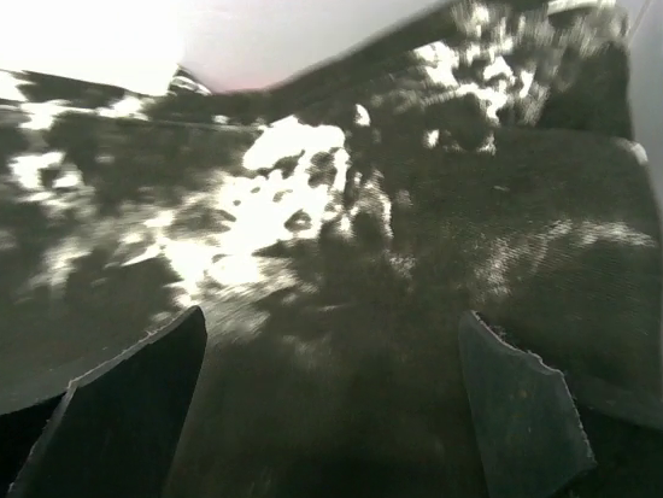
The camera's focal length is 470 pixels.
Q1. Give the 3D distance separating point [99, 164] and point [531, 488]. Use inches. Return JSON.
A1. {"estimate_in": 8.7}

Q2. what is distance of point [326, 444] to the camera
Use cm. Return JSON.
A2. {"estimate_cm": 15.2}

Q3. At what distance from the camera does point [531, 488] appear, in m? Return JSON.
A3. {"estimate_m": 0.090}

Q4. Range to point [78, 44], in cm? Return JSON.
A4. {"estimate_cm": 27.9}

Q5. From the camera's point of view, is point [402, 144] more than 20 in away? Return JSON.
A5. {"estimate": false}

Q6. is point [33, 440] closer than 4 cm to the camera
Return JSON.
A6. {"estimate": false}

